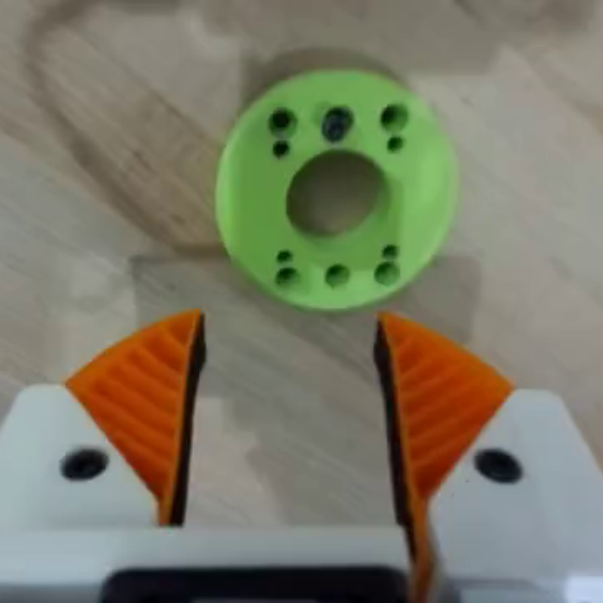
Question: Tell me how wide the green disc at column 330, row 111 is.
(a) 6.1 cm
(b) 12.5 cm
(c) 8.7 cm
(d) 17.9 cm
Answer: (c) 8.7 cm

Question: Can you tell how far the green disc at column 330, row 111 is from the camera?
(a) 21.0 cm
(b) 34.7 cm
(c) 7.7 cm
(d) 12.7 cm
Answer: (a) 21.0 cm

